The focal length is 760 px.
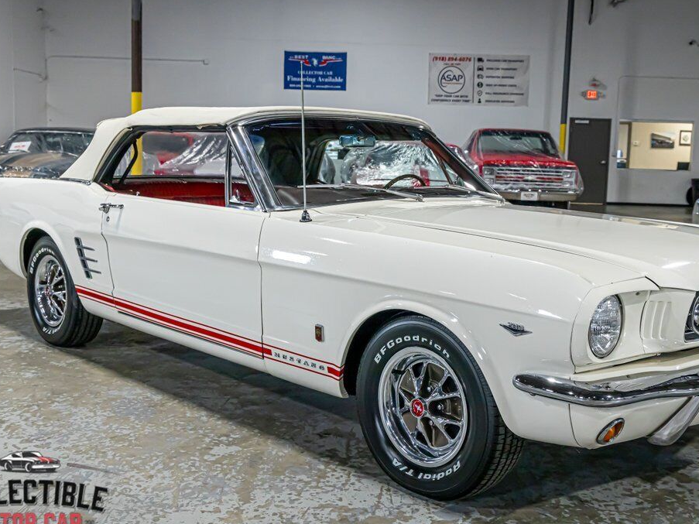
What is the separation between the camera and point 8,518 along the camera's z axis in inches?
96.4

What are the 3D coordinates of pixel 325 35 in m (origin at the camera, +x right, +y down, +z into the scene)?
(-0.54, -5.16, 17.37)

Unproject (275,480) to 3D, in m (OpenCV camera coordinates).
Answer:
(-0.26, 0.78, 2.72)

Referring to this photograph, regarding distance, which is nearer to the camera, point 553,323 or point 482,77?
point 553,323

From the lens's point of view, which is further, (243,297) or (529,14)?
(529,14)

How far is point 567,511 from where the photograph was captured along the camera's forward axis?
2.49 meters

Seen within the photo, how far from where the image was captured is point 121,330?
4.90 metres

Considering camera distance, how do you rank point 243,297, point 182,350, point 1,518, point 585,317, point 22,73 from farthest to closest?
point 22,73 > point 182,350 > point 243,297 > point 1,518 > point 585,317

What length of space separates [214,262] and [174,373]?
1.07 meters

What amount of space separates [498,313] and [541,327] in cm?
14

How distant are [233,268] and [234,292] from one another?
0.10 meters

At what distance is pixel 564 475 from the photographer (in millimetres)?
2774

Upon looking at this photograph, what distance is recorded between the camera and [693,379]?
7.30 feet

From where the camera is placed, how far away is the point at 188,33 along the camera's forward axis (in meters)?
17.4

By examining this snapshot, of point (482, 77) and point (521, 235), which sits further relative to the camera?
point (482, 77)

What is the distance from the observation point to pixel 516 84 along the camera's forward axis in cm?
1750

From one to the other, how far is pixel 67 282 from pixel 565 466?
2.80m

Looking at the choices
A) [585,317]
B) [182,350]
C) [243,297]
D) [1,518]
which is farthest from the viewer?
[182,350]

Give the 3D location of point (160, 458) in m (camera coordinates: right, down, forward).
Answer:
(-0.71, 0.74, 2.91)

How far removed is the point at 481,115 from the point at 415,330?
625 inches

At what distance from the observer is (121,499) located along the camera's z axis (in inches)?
101

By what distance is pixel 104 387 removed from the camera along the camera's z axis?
377 centimetres

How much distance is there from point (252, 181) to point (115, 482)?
127 centimetres
